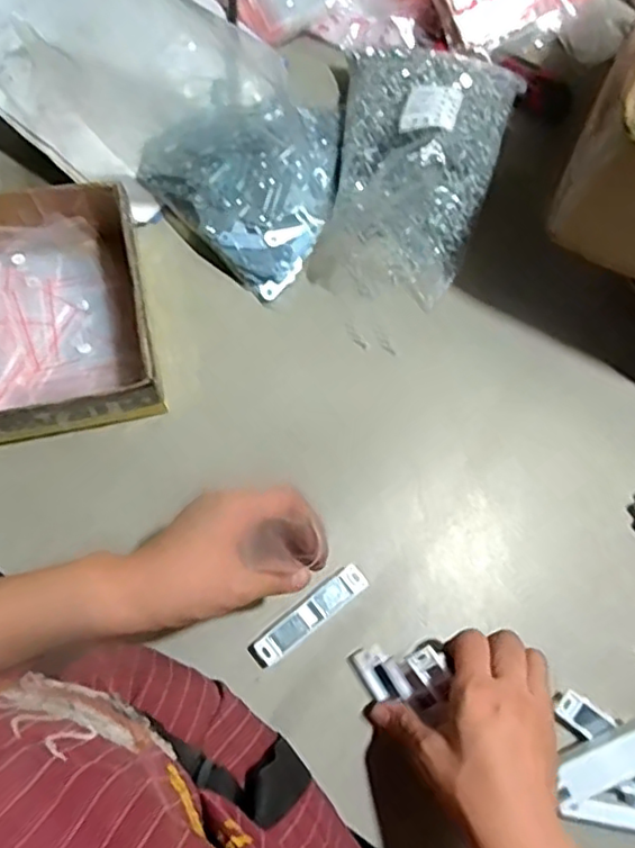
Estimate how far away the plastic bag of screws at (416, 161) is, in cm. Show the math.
Opposite edges: (421, 47), (371, 297)
Real size: about 21.5 cm
Size in pixels = sqrt((421 - 371)^2 + (297 - 47)^2) = 255 px
Focal length: about 690 px
Depth = focal length * real size / size in pixels = 690 * 21.5 / 255 = 58.2 cm
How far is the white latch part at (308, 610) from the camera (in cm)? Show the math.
Opposite edges: (255, 660), (360, 570)
Real size: about 10.4 cm
Size in pixels = sqrt((360 - 255)^2 + (660 - 570)^2) = 138 px
Depth = focal length * real size / size in pixels = 690 * 10.4 / 138 = 52.0 cm
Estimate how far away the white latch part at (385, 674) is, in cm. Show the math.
Opposite edges: (370, 646), (402, 701)
Real size: about 4.6 cm
Size in pixels = sqrt((402 - 370)^2 + (701 - 646)^2) = 64 px
Depth = focal length * real size / size in pixels = 690 * 4.6 / 64 = 49.6 cm
